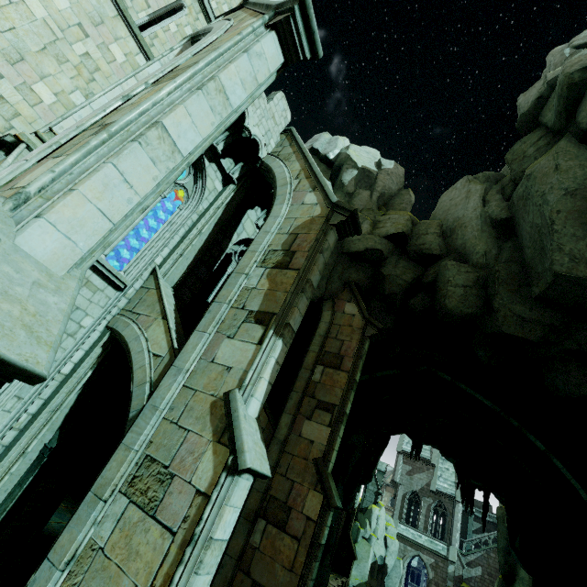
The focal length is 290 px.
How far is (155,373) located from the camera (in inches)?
263

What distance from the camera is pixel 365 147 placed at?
67.8ft

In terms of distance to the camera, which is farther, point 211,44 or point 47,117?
point 47,117

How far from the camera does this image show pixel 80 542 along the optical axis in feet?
15.7

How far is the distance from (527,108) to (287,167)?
9855 mm

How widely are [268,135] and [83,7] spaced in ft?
20.8

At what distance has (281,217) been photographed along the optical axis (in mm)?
8789

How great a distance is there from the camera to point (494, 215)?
12.3m

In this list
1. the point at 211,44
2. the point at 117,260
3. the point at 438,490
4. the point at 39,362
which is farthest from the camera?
the point at 438,490

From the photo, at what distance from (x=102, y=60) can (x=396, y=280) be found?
42.1ft

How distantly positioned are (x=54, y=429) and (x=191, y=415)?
440 cm

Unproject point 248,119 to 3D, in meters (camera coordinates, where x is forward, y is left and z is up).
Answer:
(10.94, 1.69, 6.48)

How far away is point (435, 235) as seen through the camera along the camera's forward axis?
46.2 ft

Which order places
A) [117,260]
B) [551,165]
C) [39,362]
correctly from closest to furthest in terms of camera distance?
[39,362]
[551,165]
[117,260]

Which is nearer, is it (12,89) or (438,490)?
(12,89)

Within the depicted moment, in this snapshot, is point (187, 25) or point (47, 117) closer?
point (47, 117)

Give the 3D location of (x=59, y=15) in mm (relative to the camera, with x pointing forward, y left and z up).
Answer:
(6945, 5545, 6587)

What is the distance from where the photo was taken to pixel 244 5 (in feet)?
33.0

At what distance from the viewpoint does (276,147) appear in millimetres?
12406

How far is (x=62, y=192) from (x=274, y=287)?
472cm

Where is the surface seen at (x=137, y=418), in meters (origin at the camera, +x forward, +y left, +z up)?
(5.91, 3.15, -2.52)

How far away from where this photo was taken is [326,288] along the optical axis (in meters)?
13.8

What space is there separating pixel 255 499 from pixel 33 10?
46.3 ft
